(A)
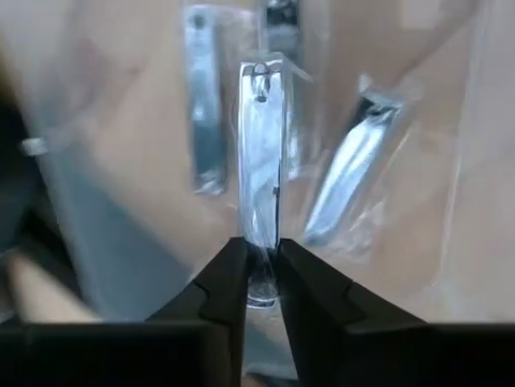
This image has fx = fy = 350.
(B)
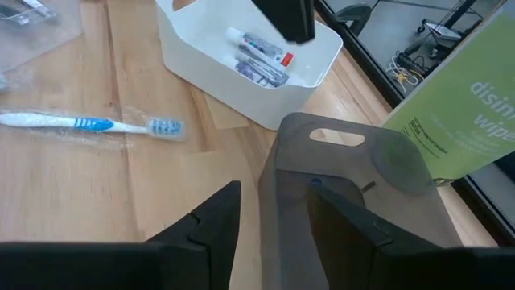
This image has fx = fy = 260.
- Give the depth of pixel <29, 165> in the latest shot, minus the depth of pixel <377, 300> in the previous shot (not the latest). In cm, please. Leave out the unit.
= 14.8
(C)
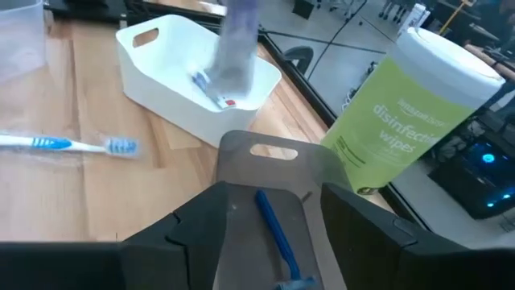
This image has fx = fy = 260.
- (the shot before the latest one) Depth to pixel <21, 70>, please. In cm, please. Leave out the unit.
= 26.6
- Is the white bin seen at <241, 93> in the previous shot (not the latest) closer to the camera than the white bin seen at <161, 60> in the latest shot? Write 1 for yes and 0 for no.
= 1
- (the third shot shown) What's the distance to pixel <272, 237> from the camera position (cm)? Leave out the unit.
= 29.0
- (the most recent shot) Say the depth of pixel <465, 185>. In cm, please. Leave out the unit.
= 194.6
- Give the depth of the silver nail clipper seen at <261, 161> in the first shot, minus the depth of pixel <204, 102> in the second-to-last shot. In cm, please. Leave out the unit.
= -19.9
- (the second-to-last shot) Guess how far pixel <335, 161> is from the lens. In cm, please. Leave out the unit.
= 27.8
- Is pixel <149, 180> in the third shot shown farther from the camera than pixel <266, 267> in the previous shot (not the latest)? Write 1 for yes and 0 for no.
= 1
